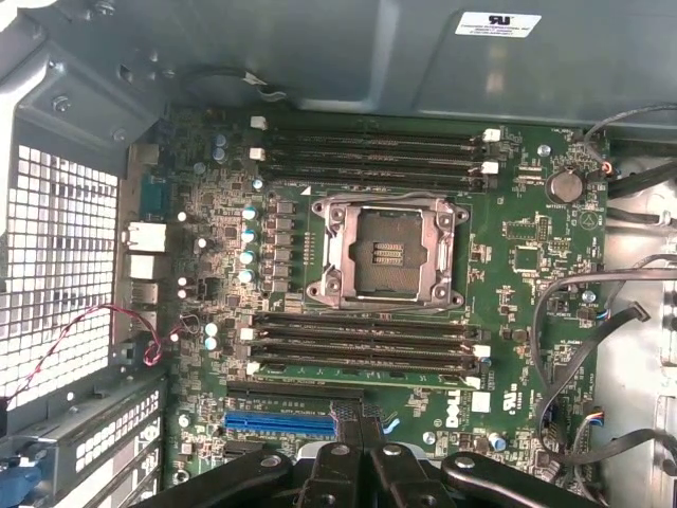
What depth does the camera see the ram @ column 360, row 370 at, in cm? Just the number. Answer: 27.5
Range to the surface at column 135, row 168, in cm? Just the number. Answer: 26.0
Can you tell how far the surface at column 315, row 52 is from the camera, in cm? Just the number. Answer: 20.6
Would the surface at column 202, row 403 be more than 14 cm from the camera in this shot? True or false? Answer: true
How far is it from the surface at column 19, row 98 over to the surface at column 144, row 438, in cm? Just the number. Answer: 20.1
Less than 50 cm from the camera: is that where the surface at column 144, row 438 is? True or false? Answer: true
